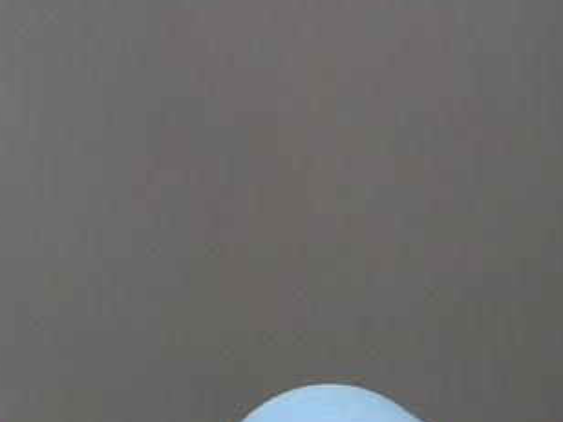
The distance from the camera to point (x=485, y=271) is 41.2 cm.
From the viewpoint of this photo, point (x=359, y=260) is 42.1 cm away.
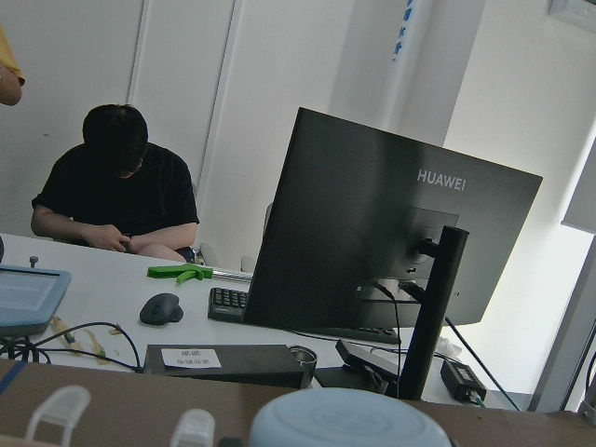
The distance from the camera to point (x=555, y=275) is 217.0 cm.
From the viewpoint of this photo, point (x=58, y=200) is 151.5 cm away.
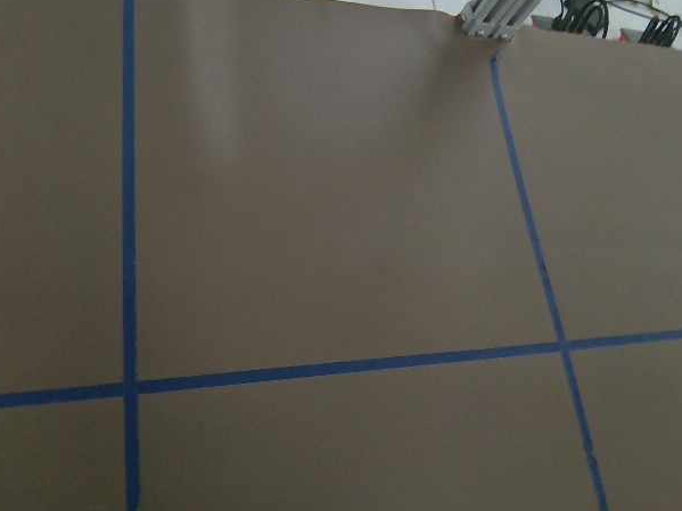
The distance from the camera to point (x=71, y=471) is 37.9 cm.
From the viewpoint of this photo, point (x=66, y=270) is 42.0 cm away.
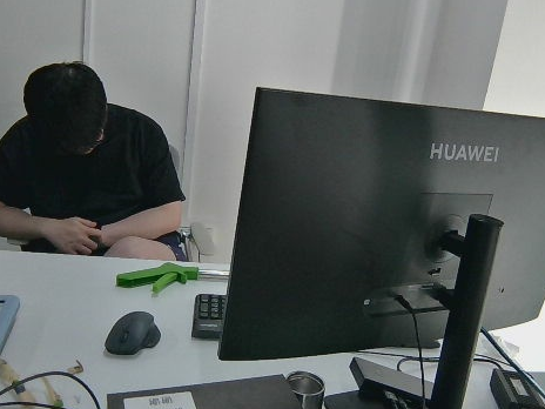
The distance from the camera to point (x=233, y=390) is 68.8 cm.
From the viewpoint of this photo, point (x=506, y=407) is 78.7 cm away.
